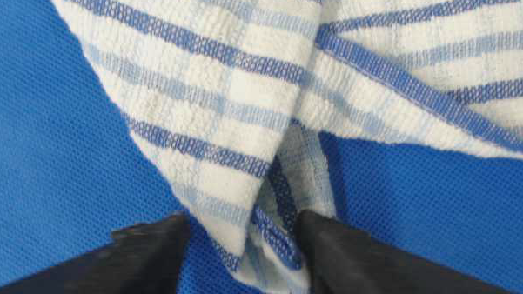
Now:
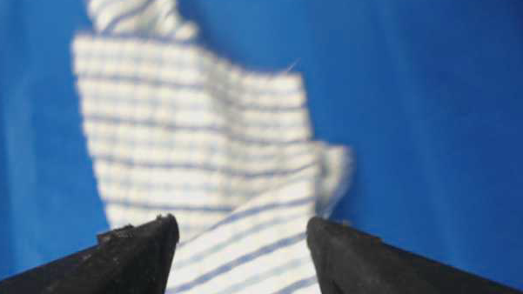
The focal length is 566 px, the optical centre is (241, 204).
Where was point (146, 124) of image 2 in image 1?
out of view
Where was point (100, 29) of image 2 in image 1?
out of view
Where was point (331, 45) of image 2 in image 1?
out of view
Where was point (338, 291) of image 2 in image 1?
on the gripper
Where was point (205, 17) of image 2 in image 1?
out of view
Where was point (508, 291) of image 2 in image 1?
on the gripper
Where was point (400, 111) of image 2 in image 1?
out of view
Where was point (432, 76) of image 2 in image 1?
out of view
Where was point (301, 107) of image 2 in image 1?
out of view
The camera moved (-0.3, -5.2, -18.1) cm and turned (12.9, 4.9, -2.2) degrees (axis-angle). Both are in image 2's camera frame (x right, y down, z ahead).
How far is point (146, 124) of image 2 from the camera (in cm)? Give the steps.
Same point in image 1: out of view, so can't triangulate
Depth ≈ 37.5 cm
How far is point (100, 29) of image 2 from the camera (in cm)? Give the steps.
Same point in image 1: out of view, so can't triangulate
Depth ≈ 38.9 cm
